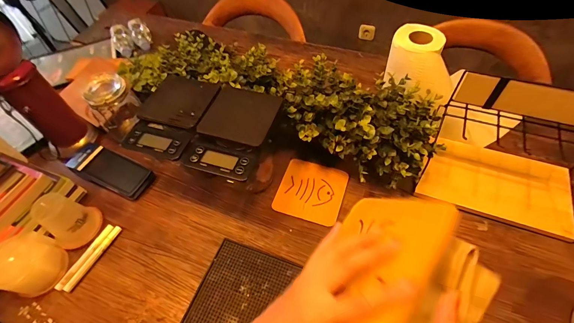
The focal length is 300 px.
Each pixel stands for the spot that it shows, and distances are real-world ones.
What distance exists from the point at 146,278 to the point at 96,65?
2.350 ft

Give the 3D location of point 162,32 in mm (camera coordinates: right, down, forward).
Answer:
(-461, -478, 1099)

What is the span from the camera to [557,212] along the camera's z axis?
1.936 ft

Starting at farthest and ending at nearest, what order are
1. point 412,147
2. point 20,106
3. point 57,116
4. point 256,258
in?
point 57,116 > point 20,106 > point 256,258 > point 412,147

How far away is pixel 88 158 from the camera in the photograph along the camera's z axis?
2.315 ft

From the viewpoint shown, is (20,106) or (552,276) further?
(20,106)

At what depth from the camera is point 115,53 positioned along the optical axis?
40.40 inches

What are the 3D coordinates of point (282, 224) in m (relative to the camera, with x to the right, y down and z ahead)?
(-0.010, 0.137, 0.642)

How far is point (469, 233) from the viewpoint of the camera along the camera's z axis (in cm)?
59.0

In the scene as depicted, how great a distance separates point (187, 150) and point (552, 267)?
0.708m

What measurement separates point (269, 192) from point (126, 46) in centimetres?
76.9

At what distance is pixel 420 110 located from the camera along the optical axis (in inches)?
22.04

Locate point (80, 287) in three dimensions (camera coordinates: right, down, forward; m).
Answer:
(-0.402, 0.245, 0.578)

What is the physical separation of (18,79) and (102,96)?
0.480ft

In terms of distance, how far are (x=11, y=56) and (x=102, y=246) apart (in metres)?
0.478

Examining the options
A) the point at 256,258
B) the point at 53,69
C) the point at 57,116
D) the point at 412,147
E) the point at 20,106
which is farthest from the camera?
the point at 53,69

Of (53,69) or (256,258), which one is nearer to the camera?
(256,258)

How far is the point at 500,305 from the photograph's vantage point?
1.704ft

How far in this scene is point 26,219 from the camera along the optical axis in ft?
1.954

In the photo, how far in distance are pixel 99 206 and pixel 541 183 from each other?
972 millimetres

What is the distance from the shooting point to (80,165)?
0.696 m

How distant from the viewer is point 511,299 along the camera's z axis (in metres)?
0.530
